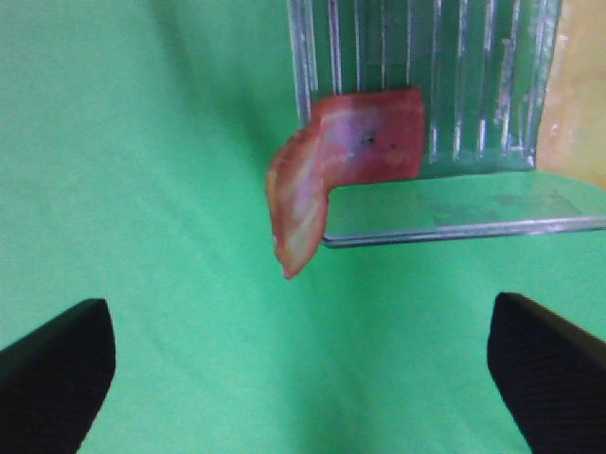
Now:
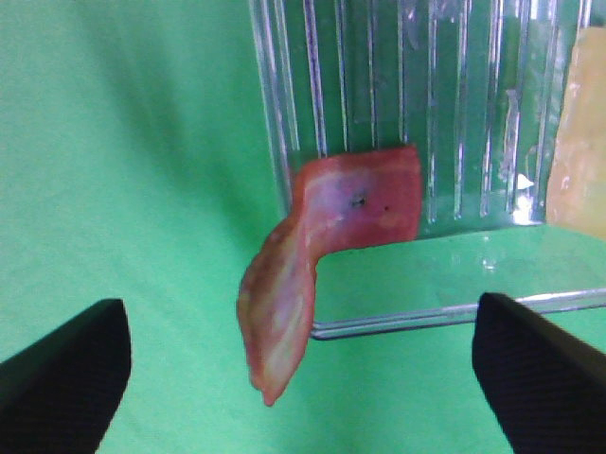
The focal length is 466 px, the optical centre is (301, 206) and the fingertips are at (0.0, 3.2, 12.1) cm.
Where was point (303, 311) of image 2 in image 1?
[317, 215]
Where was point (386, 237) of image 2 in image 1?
[391, 174]
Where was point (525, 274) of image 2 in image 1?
[513, 206]
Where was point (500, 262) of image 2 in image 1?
[491, 197]
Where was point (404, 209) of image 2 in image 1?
[408, 147]
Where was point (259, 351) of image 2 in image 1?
[283, 226]
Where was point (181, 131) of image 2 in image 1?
[213, 64]
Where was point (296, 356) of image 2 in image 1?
[310, 248]
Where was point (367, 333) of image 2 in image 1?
[372, 244]
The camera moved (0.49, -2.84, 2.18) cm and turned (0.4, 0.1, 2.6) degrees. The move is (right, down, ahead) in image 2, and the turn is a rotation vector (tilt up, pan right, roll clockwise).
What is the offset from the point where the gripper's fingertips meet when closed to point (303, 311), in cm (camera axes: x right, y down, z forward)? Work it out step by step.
Match in image 1: (317, 215)
Lens distortion: small
Without the rotation = (317, 215) rotated by (-0.4, -0.1, -2.6) degrees = (317, 218)
Shift in y = 218 - 311 = -93 px
Pixels from centre = 218 - 206 = 12 px
Depth = (focal length × move down - pixels from centre × move ahead) / shift = (466 × (-2.84) - 12 × 2.18) / (-93) = (-1323.44 - 26.16) / (-93) = -1349.6 / (-93) = 14.5 cm
Right of the camera = (x - centre x) × depth / focal length = (303 - 301) × 14.5 / 466 = 0.1 cm
Down from the camera = (y - centre y) × depth / focal length = (311 - 206) × 14.5 / 466 = 3.3 cm
Offset = (right, down, depth) - fingertips = (0.1, 3.3, 14.5) - (0.0, 3.2, 12.1) = (0.1, 0.1, 2.4) cm
If I closed now, would that point be between the fingertips? no
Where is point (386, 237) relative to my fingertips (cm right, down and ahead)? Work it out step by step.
Match in image 1: (391, 174)
Lens distortion: small
Without the rotation = (391, 174) rotated by (-0.4, -0.1, -2.6) degrees = (389, 173)
Shift in y = 173 - 237 = -64 px
Pixels from centre = 173 - 206 = -33 px
Depth = (focal length × move down - pixels from centre × move ahead) / shift = (466 × (-2.84) - (-33) × 2.18) / (-64) = (-1323.44 - (-71.94)) / (-64) = -1251.5 / (-64) = 19.6 cm
Right of the camera = (x - centre x) × depth / focal length = (386 - 301) × 19.6 / 466 = 3.6 cm
Down from the camera = (y - centre y) × depth / focal length = (237 - 206) × 19.6 / 466 = 1.3 cm
Offset = (right, down, depth) - fingertips = (3.6, 1.3, 19.6) - (0.0, 3.2, 12.1) = (3.6, -1.9, 7.5) cm
If I closed now, would that point be between the fingertips? no
